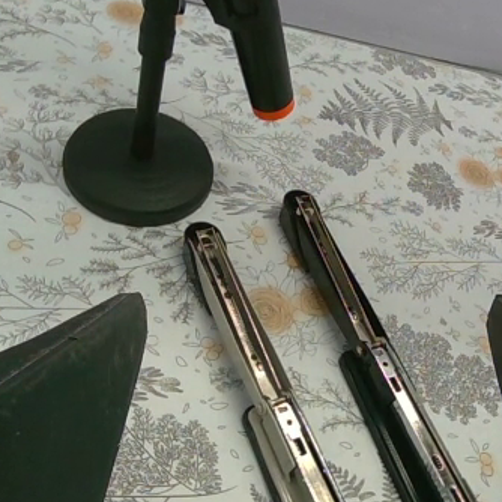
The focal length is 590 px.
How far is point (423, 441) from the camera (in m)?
0.377
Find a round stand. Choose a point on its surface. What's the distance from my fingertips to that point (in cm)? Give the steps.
Where the fingertips would meet: at (317, 310), depth ≈ 14.9 cm
Round stand: at (130, 191), depth ≈ 43.7 cm
Ahead = object depth − fingertip depth = 43.7 − 14.9 = 28.8 cm
Right of the fingertips ≈ -14.2 cm
Down from the fingertips ≈ -5.3 cm
Straight-line distance = √(ahead² + right² + down²) = √(28.8² + (-14.2)² + (-5.3)²) = 32.5 cm
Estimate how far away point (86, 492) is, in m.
0.113
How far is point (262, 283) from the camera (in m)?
0.444
